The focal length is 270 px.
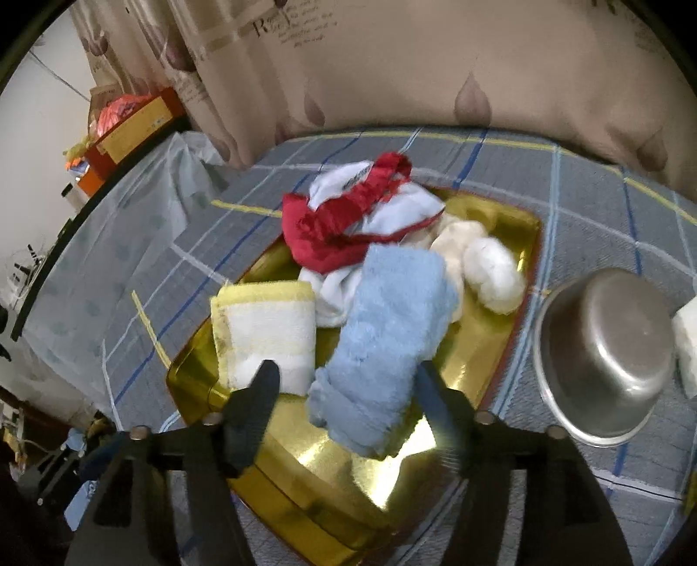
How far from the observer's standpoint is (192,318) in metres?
0.259

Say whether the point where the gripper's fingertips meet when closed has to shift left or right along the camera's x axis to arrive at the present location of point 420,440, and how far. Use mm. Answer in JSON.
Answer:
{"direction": "right", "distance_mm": 40}

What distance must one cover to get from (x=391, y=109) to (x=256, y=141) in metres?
0.327

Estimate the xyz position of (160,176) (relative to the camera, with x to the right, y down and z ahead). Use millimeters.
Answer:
(-584, -375, 624)

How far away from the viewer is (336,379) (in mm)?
130

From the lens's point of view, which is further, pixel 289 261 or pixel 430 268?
pixel 289 261

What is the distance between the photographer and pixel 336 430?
124 mm

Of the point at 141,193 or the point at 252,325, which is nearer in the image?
the point at 252,325

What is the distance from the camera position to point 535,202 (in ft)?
0.675

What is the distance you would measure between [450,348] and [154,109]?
97.3 cm

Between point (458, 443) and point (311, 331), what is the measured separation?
0.113m

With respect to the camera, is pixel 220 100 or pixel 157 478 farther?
pixel 220 100

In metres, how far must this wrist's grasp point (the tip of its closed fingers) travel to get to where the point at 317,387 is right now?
0.021

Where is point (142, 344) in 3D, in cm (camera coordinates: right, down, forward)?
(-26.0, 6.1, 26.4)

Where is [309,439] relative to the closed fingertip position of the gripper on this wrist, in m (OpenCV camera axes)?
(-0.025, 0.054, 0.024)

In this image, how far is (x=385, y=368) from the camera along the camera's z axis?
125mm

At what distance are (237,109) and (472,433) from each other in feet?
2.070

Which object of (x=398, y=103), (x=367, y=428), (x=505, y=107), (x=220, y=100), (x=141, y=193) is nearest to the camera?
(x=367, y=428)

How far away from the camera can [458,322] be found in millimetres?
165

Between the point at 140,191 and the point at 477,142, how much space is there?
0.867m

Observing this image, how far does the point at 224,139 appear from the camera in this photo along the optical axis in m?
0.497

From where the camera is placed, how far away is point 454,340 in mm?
160

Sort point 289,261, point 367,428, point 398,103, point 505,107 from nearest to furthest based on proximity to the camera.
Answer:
point 367,428 < point 289,261 < point 505,107 < point 398,103

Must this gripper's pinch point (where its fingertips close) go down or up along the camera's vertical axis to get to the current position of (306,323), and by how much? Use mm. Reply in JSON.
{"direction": "up", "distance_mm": 20}

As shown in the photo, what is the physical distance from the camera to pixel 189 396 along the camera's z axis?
16.0cm

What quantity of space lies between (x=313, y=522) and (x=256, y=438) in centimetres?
9.5

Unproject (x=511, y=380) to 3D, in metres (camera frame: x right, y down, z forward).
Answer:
(0.100, 0.051, 0.136)
